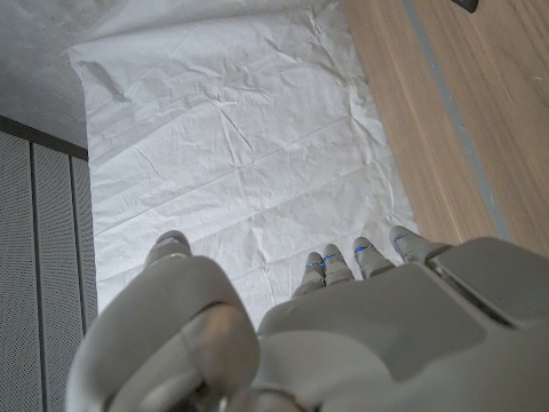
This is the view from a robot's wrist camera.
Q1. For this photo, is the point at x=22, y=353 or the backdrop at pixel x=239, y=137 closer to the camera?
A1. Should be the backdrop at pixel x=239, y=137.

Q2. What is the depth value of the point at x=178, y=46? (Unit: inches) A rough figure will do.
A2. Roughly 30 inches from the viewpoint.

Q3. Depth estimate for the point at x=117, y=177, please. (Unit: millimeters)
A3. It's 746 millimeters away.

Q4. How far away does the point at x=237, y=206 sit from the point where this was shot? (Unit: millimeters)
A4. Looks like 618 millimeters.

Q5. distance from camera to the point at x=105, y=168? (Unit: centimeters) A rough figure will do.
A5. It's about 77 centimeters away.

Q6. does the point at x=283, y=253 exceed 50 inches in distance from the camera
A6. No.

